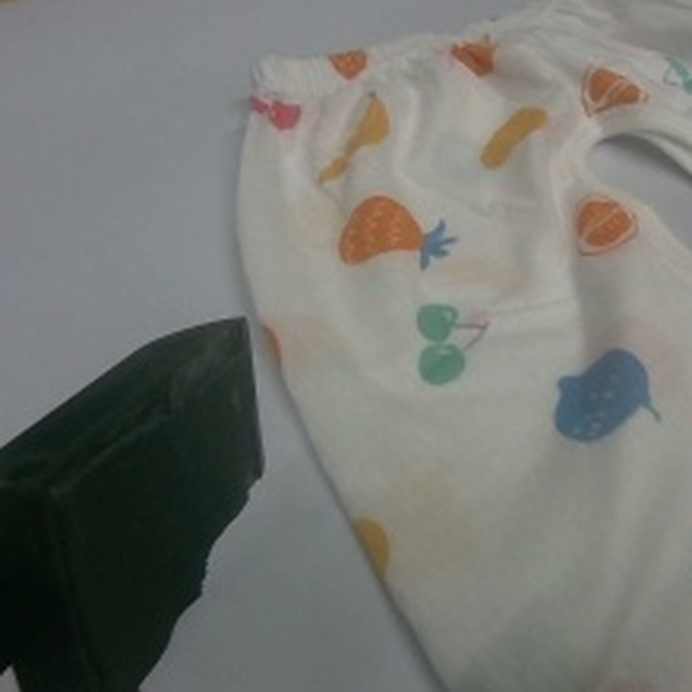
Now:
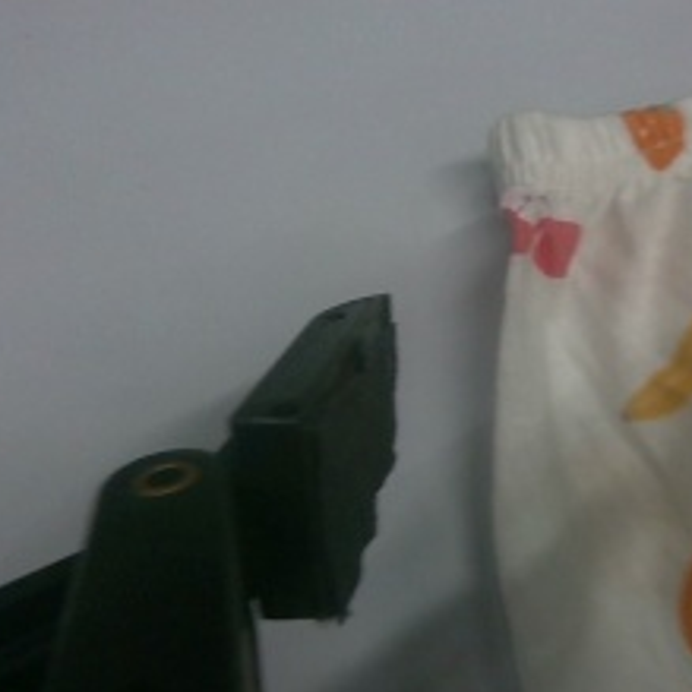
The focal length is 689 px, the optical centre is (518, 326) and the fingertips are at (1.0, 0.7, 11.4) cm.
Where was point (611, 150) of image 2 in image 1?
[320, 71]
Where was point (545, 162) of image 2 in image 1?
[278, 79]
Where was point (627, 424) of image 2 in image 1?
[321, 186]
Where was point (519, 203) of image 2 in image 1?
[262, 96]
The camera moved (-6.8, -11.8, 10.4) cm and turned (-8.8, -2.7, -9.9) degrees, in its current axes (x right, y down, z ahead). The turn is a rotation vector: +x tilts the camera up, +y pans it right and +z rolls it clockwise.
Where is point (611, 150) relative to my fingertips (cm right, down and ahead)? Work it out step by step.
In image 1: (320, 71)
Lens distortion: small
With the camera's turn undone = (320, 71) rotated by (8.8, 2.7, 9.9) degrees = (400, -84)
Disparity in y = -84 − 150 = -234 px
Pixels from centre = -84 − 326 = -410 px
Depth = (focal length × move down − pixels from centre × move ahead) ÷ disparity = (689 × (-11.8) − (-410) × 10.4) ÷ (-234) = (-8130.2 − (-4264)) ÷ (-234) = -3866.2 ÷ (-234) = 16.5 cm
Right of the camera = (x − centre x) × depth ÷ focal length = (611 − 518) × 16.5 ÷ 689 = 2.2 cm
Down from the camera = (y − centre y) × depth ÷ focal length = (150 − 326) × 16.5 ÷ 689 = -4.2 cm
Offset = (right, down, depth) − fingertips = (2.2, -4.2, 16.5) − (1.0, 0.7, 11.4) = (1.2, -4.9, 5.1) cm
Between the fingers? no
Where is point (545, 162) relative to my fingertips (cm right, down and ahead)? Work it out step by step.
In image 1: (278, 79)
Lens distortion: small
With the camera's turn undone = (278, 79) rotated by (8.8, 2.7, 9.9) degrees = (355, -82)
Disparity in y = -82 − 162 = -244 px
Pixels from centre = -82 − 326 = -408 px
Depth = (focal length × move down − pixels from centre × move ahead) ÷ disparity = (689 × (-11.8) − (-408) × 10.4) ÷ (-244) = (-8130.2 − (-4243.2)) ÷ (-244) = -3887 ÷ (-244) = 15.9 cm
Right of the camera = (x − centre x) × depth ÷ focal length = (545 − 518) × 15.9 ÷ 689 = 0.6 cm
Down from the camera = (y − centre y) × depth ÷ focal length = (162 − 326) × 15.9 ÷ 689 = -3.8 cm
Offset = (right, down, depth) − fingertips = (0.6, -3.8, 15.9) − (1.0, 0.7, 11.4) = (-0.4, -4.5, 4.5) cm
Between the fingers? no
